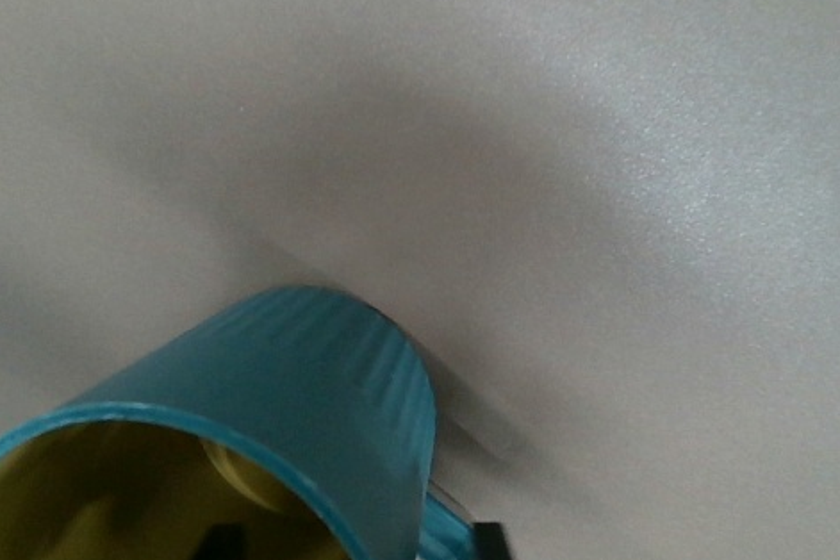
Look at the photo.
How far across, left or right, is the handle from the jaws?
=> right 2.4 cm
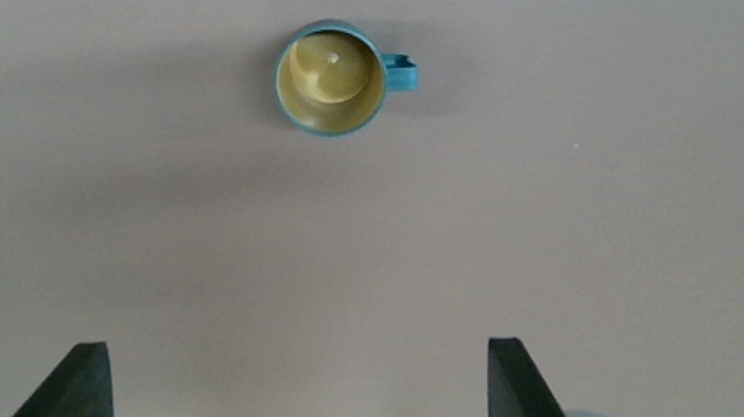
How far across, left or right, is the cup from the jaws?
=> right 0.9 cm
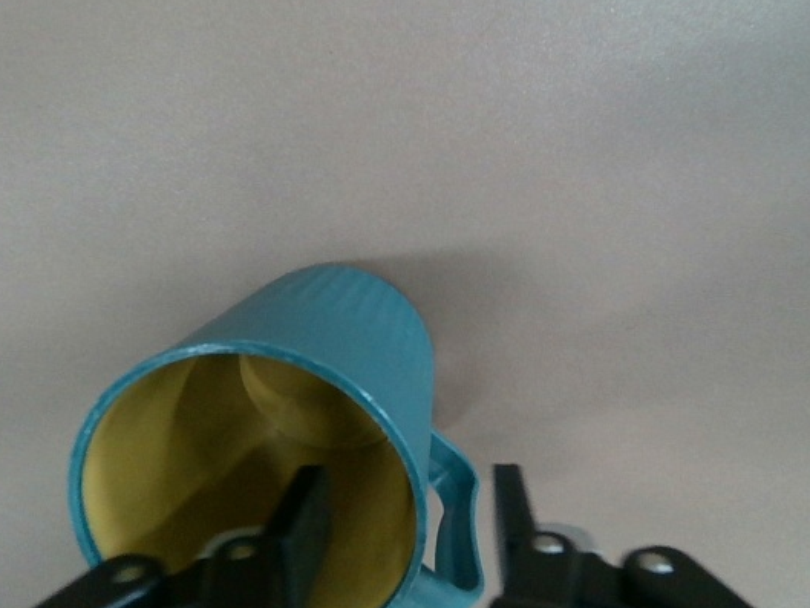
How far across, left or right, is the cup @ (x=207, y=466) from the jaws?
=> left 6.4 cm
